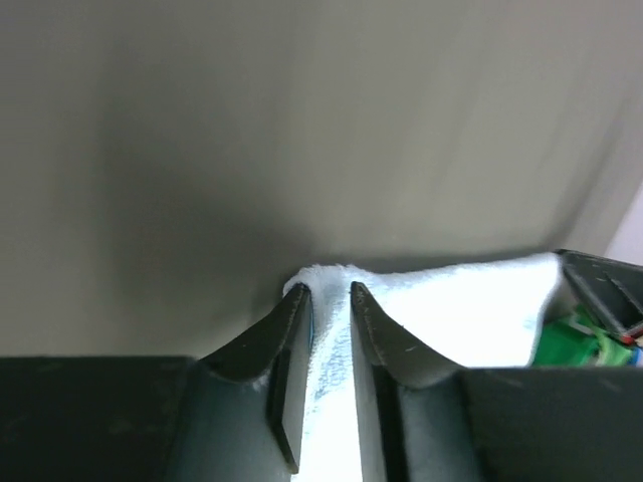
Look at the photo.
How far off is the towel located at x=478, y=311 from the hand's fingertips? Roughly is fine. approx. 0.16 m
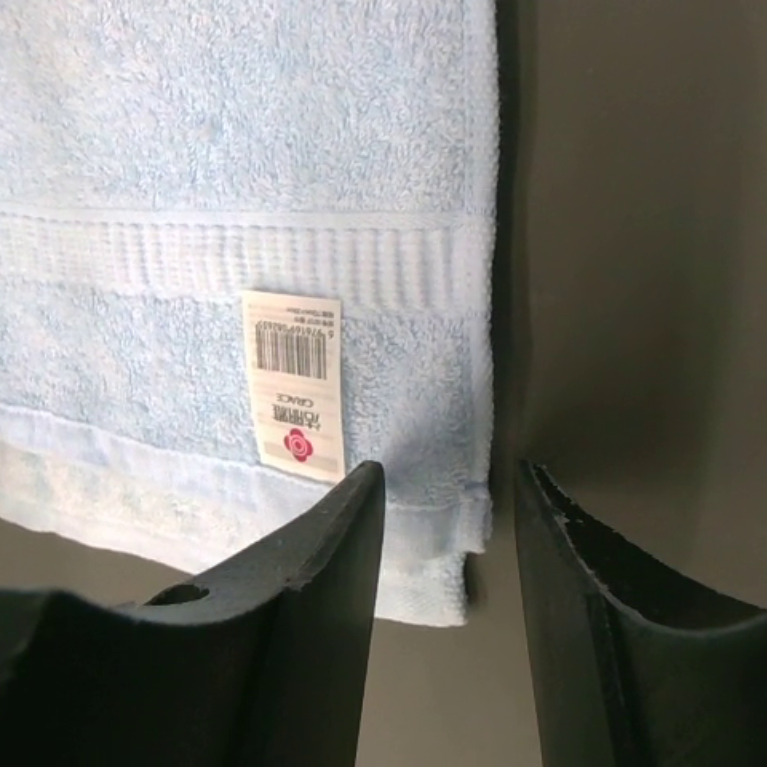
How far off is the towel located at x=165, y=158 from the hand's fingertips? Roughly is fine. approx. 0.11 m
